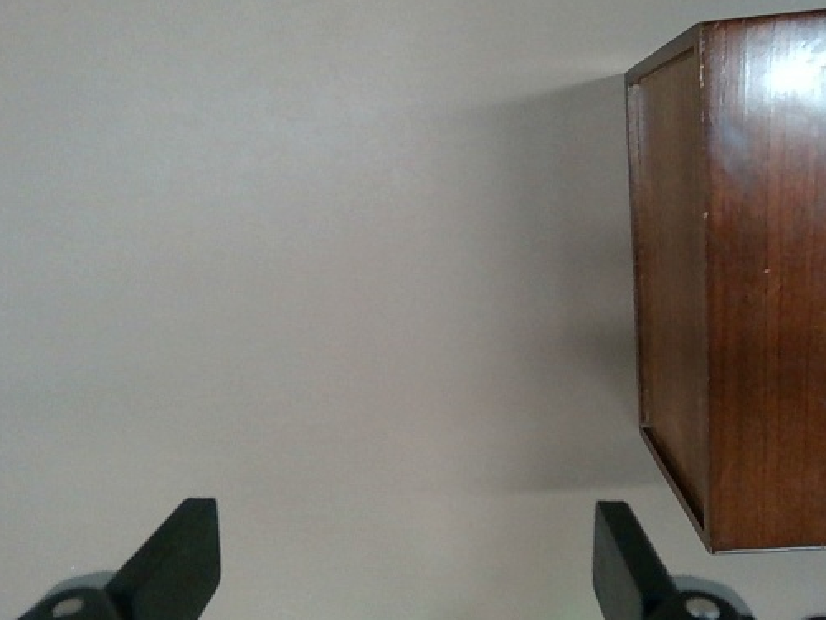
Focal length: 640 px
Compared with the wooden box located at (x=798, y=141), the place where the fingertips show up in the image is lower.
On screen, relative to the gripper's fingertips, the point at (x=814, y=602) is lower.
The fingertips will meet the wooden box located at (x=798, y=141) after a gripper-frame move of 8.7 inches to the right, 5.2 inches up and 8.9 inches forward.
